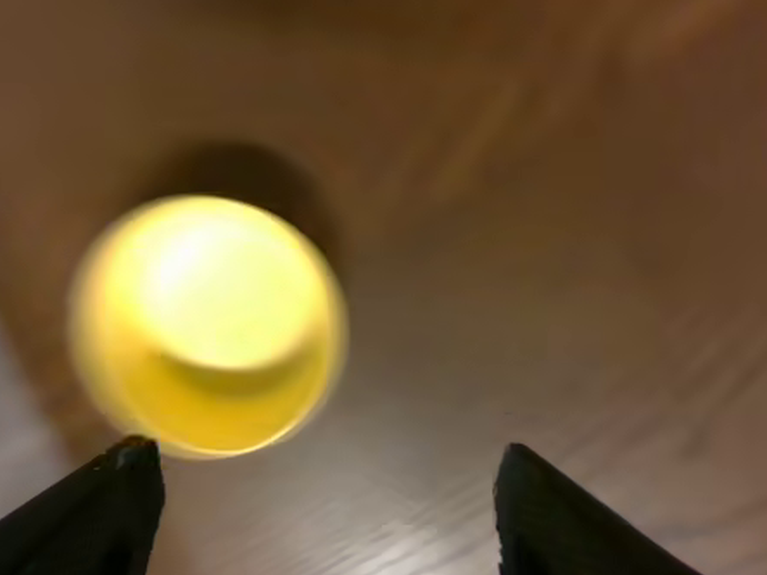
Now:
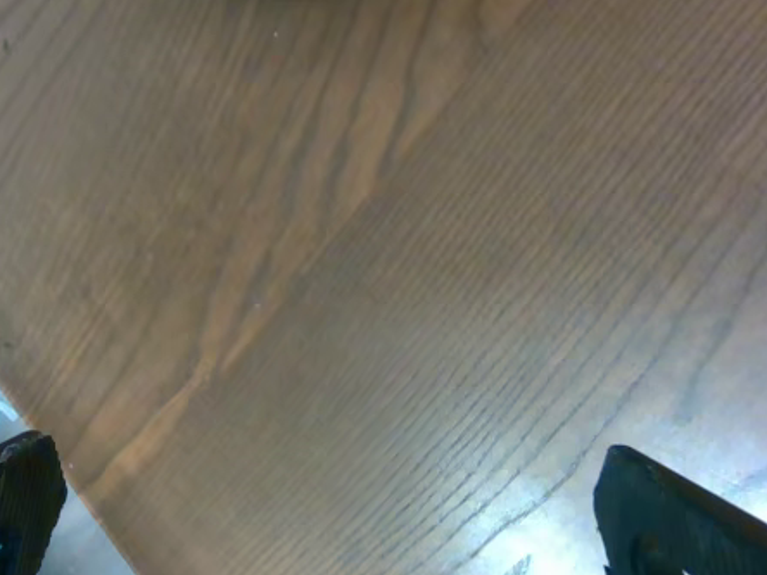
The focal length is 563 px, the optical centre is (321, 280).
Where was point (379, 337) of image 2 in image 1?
[431, 318]
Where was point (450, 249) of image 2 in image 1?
[528, 247]
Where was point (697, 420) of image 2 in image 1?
[705, 454]
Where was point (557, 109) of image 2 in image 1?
[666, 140]
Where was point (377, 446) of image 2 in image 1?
[397, 429]
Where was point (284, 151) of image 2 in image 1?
[382, 99]
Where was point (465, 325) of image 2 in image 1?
[522, 325]
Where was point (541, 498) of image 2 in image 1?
hidden
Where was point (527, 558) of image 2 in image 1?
hidden
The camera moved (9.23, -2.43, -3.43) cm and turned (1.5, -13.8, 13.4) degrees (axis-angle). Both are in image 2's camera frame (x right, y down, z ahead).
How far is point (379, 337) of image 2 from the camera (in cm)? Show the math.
In image 1: (431, 318)
Lens distortion: small
Corrected for the turn = (431, 318) rotated by (-1.5, 13.8, -13.4) degrees = (589, 291)
Shift in x = 589 − 379 = 210 px
Pixels from centre = 589 − 321 = 268 px
Depth = (focal length × move right − pixels from centre × move ahead) / shift = (563 × 9.23 − 268 × (-3.43)) / 210 = (5196.49 − (-919.24)) / 210 = 6115.73 / 210 = 29.1 cm
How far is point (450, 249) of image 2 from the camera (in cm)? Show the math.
In image 1: (528, 247)
Lens distortion: small
Corrected for the turn = (528, 247) rotated by (-1.5, 13.8, -13.4) degrees = (684, 188)
Shift in x = 684 − 450 = 234 px
Pixels from centre = 684 − 321 = 363 px
Depth = (focal length × move right − pixels from centre × move ahead) / shift = (563 × 9.23 − 363 × (-3.43)) / 234 = (5196.49 − (-1245.09)) / 234 = 6441.58 / 234 = 27.5 cm
